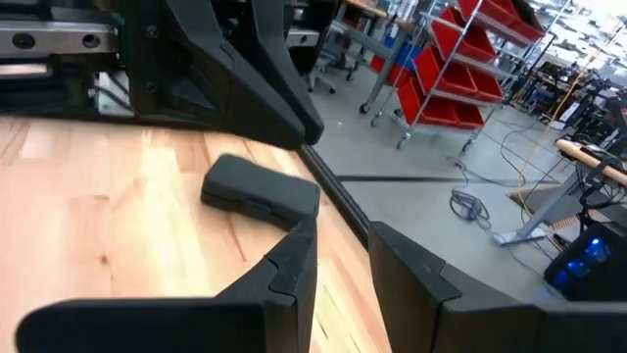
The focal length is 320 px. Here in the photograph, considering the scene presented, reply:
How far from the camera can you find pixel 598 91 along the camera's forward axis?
4.426m

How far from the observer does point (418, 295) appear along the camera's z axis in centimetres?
6.7

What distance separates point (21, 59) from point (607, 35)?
6054 millimetres

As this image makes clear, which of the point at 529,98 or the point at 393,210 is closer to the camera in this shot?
the point at 393,210

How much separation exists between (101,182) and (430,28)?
9.953 feet

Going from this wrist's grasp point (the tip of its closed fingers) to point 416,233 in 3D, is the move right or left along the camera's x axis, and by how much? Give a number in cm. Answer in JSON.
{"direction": "right", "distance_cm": 61.0}

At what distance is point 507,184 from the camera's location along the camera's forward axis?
3.233m

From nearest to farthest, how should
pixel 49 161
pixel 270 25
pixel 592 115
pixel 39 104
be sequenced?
pixel 39 104
pixel 270 25
pixel 49 161
pixel 592 115

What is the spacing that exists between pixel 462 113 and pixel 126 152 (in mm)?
3426

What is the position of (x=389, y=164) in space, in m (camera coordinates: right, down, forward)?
(0.616, -0.117, 2.641)

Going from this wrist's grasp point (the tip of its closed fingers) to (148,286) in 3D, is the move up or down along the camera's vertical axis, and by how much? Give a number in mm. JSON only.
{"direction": "down", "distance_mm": 87}

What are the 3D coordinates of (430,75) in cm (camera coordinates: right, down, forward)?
(102.2, -91.5, 280.5)

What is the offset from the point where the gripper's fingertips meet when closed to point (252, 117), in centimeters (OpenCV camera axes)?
(-3.7, -4.4, 2.2)

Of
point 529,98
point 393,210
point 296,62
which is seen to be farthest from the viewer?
point 529,98

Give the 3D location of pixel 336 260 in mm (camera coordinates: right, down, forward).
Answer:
(28, 110, 426)

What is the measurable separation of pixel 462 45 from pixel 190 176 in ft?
9.211

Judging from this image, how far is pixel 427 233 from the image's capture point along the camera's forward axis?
197.9 centimetres

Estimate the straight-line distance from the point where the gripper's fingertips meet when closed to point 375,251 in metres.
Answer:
0.018

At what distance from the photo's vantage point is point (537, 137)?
16.786 ft

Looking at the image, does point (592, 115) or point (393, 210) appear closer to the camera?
point (393, 210)

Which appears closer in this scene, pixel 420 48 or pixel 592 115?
pixel 420 48

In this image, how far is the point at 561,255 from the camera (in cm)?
199.4

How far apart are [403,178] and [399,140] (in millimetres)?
773

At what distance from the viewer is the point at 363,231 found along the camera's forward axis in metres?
0.472

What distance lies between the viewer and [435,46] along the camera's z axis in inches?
111.12

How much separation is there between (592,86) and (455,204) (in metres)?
3.806

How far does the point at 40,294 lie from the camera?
268mm
